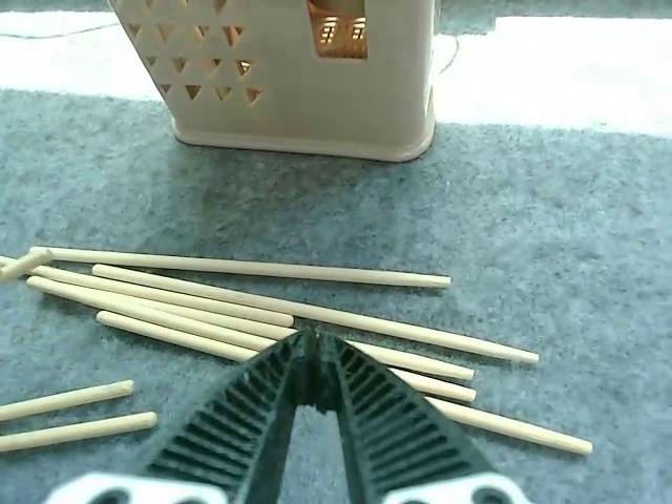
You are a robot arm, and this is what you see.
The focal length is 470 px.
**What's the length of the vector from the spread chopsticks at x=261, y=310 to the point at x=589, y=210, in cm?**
15.1 cm.

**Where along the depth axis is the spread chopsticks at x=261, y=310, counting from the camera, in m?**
0.197 m.

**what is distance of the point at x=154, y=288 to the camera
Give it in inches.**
8.1 in.

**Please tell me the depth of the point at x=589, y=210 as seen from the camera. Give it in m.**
0.213 m.

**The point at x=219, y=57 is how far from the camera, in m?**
0.209 m.

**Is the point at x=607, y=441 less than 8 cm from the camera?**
Nope.

